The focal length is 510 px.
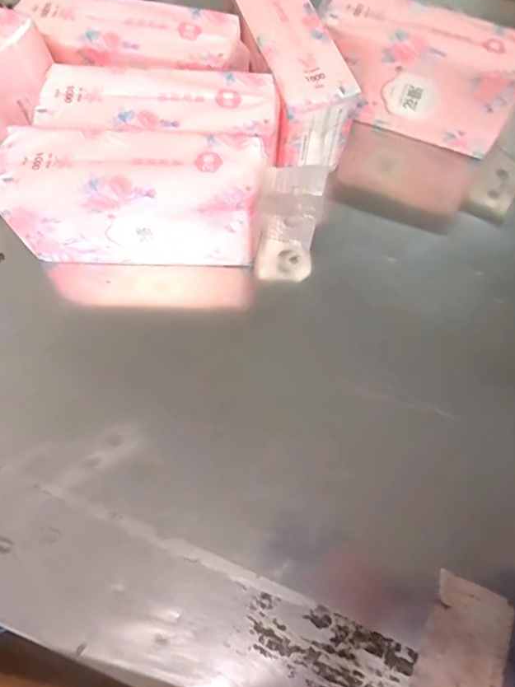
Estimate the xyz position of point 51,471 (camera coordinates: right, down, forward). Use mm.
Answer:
(-203, 125, 521)

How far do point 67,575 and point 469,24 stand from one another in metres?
0.751

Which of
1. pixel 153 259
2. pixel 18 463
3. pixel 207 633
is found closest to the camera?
pixel 207 633

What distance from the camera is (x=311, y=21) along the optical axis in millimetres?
570

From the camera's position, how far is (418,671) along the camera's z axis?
461 mm

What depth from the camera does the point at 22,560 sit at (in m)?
0.488

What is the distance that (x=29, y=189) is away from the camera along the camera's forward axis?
0.483m

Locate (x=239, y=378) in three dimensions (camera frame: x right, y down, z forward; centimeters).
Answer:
(-2.0, 3.8, 58.1)

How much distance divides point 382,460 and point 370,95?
17.87 inches

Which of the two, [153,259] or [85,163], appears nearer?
[85,163]

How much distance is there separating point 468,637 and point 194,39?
0.664 meters

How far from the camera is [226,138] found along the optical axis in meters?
0.504

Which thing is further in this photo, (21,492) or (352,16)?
(352,16)

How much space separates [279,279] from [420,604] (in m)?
0.400

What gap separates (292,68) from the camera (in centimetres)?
53.7

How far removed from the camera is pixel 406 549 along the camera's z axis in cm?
50.5

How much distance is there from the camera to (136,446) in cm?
53.4

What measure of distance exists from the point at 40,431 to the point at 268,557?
0.259 m

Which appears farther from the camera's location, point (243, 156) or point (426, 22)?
point (426, 22)

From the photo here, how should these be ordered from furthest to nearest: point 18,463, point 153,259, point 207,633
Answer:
1. point 153,259
2. point 18,463
3. point 207,633

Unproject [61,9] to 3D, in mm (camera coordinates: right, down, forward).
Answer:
(-223, -379, 559)

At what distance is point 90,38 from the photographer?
55.0 centimetres

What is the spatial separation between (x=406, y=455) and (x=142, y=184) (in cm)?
38.0
